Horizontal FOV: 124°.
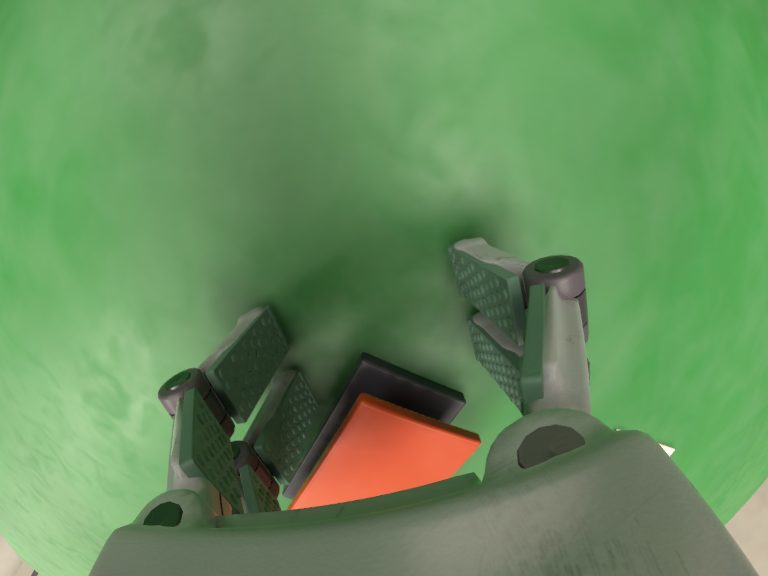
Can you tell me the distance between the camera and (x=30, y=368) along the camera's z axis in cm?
14.2

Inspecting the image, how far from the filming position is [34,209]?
11.2 cm

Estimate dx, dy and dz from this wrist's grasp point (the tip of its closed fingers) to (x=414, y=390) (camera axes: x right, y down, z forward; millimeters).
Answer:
(15, 20, 12)

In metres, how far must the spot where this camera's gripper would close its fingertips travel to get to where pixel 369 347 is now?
0.014

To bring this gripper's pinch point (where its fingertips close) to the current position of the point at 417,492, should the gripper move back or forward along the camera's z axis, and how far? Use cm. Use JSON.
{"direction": "back", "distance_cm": 8.8}

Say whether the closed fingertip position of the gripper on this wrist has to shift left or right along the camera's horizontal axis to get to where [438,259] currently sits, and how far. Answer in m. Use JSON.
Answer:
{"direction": "right", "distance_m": 0.022}

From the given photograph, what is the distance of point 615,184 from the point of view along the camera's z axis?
0.396 ft

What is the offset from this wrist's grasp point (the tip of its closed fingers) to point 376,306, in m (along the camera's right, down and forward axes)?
(-0.001, -0.014, 0.007)

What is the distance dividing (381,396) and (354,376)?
15mm

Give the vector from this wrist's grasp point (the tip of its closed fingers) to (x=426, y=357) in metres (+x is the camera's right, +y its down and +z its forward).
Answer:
(0.020, 0.007, 0.016)

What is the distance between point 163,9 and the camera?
9.0 cm

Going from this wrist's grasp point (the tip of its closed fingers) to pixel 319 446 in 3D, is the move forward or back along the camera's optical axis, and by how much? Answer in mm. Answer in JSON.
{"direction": "forward", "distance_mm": 21}

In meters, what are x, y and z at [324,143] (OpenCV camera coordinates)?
(-0.021, -0.050, 0.114)

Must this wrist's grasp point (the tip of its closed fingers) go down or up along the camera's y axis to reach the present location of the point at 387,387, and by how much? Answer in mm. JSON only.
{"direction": "down", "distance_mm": 18}

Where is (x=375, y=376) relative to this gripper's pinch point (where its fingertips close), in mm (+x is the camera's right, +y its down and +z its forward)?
(-1, 13, 9)

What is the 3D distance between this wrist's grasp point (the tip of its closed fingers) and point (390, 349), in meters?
0.015

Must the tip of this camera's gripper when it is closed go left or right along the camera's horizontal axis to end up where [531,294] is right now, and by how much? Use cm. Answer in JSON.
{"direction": "right", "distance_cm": 3.4}

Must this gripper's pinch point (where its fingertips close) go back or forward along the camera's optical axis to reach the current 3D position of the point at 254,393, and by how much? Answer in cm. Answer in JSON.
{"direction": "back", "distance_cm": 2.3}

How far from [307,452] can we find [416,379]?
0.064m

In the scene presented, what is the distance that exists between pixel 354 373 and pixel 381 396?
0.050 ft
